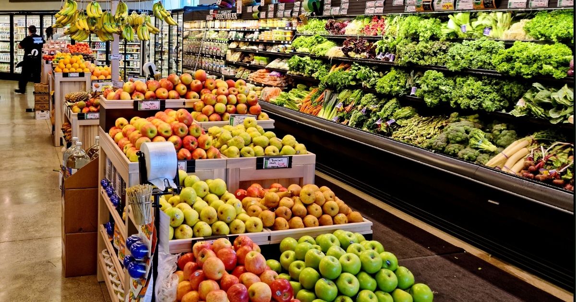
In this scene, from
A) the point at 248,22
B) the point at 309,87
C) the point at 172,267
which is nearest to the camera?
the point at 172,267

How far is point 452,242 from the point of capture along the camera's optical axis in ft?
15.1

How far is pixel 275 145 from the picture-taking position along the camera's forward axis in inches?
139

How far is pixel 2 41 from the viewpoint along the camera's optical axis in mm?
19484

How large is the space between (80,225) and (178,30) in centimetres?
1141

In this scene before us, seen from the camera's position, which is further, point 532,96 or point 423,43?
point 423,43

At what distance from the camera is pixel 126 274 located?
280cm

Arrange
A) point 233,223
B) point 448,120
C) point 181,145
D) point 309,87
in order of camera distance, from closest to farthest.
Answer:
point 233,223, point 181,145, point 448,120, point 309,87

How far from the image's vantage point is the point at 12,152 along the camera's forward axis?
7816mm

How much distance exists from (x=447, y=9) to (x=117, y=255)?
3.95 meters

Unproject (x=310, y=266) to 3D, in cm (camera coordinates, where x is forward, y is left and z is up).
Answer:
(232, -10, -51)

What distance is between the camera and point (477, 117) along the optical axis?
5273mm

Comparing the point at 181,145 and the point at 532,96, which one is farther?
the point at 532,96

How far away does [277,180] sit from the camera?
3.47 meters

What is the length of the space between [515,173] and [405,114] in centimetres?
188

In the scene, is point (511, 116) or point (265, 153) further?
point (511, 116)

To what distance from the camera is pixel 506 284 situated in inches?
146

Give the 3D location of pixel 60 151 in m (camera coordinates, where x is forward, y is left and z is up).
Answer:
(8.05, 3.49, -0.01)

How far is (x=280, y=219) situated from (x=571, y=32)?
3.00 m

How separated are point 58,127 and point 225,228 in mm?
6617

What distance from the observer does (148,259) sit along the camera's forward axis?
196 centimetres

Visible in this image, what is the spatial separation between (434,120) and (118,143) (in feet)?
11.8

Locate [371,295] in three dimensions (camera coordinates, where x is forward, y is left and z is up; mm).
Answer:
(2195, -350, -604)
